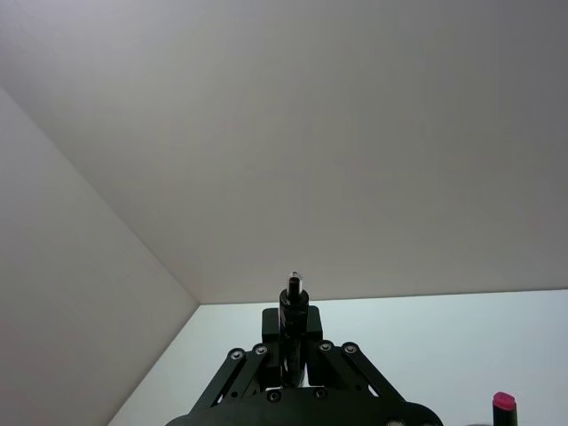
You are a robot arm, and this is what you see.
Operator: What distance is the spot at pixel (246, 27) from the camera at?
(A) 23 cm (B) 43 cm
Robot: B
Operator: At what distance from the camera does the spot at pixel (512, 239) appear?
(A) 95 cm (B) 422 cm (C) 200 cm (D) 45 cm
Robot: D
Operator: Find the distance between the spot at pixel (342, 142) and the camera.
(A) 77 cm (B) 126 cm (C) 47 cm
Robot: C
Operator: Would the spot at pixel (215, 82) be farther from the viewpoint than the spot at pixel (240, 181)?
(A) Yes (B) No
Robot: B
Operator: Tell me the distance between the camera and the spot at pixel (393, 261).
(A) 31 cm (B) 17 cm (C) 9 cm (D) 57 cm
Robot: D
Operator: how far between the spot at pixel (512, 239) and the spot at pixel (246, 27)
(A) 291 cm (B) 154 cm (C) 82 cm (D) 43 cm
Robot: D
